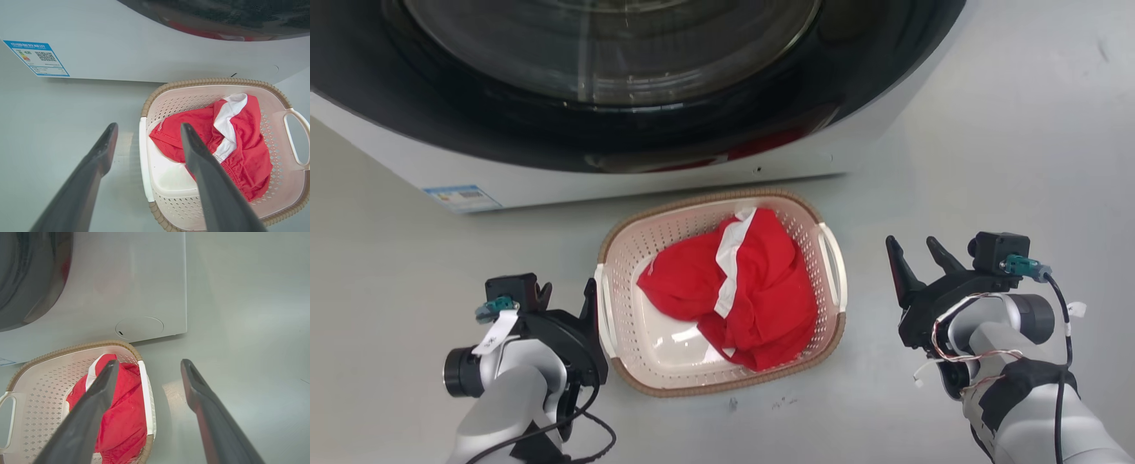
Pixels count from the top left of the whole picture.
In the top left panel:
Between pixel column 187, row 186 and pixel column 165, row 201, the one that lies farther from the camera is pixel column 187, row 186.
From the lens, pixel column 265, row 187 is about 28.1 centimeters away.
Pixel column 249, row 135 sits 29.0 centimeters from the camera.
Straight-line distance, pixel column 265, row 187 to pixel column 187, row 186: 14.0 centimeters.
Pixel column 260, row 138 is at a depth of 30.8 centimeters.
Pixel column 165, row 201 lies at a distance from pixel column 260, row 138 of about 22.0 centimeters.
